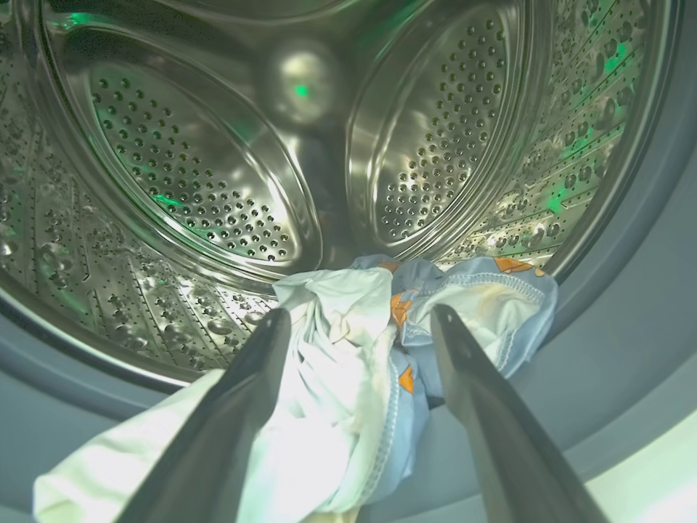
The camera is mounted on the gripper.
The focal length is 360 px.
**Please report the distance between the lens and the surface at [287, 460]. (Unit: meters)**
0.135 meters

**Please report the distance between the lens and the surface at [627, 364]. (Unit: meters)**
0.118 meters

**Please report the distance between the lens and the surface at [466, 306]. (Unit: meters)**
0.206 meters

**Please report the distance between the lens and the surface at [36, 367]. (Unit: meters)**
0.162 meters

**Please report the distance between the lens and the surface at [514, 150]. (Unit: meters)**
0.388 meters

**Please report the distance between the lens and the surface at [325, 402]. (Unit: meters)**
0.165 meters

